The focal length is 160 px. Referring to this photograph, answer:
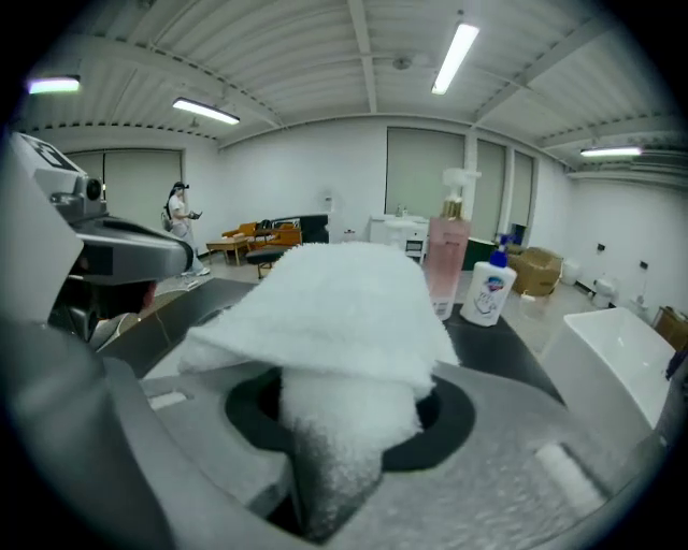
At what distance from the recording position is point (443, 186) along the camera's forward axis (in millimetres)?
2815

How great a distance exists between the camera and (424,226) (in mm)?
2591

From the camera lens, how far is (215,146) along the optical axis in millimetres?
2850

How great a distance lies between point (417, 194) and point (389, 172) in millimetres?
717

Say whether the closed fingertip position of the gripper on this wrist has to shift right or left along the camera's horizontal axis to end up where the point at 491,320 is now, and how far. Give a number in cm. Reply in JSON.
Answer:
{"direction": "right", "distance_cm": 28.3}

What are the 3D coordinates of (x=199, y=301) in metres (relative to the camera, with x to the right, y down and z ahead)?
(-0.395, 0.082, 0.343)

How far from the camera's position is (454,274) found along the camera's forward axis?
0.806 feet

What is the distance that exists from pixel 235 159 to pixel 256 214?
1571 mm

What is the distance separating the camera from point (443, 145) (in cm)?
249.7

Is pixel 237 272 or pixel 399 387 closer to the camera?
pixel 399 387

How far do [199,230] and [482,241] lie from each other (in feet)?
20.263

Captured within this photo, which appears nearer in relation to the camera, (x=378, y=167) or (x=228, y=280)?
(x=228, y=280)

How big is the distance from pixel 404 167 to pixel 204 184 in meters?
4.604

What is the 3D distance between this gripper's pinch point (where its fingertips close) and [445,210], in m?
0.246

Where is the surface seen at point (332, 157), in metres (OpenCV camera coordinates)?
(-0.308, -2.275, 2.895)

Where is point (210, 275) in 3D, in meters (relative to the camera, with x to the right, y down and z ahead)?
(-2.427, 0.087, 2.383)

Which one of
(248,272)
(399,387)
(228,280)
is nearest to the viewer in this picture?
(399,387)

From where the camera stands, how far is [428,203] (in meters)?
3.005

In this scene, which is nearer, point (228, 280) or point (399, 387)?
point (399, 387)

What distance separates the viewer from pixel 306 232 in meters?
0.277

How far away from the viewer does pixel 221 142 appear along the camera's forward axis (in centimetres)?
287.4

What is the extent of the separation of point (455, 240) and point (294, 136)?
13.287 ft

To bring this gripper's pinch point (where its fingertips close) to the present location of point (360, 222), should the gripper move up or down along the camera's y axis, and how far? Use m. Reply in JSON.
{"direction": "up", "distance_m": 1.036}

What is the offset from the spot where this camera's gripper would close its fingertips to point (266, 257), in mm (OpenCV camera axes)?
(-141, -77, 170)

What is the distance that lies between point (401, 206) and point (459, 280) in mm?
1678

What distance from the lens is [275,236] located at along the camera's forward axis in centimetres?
308.1

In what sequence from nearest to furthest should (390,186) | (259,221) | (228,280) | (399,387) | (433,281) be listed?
1. (399,387)
2. (433,281)
3. (228,280)
4. (390,186)
5. (259,221)
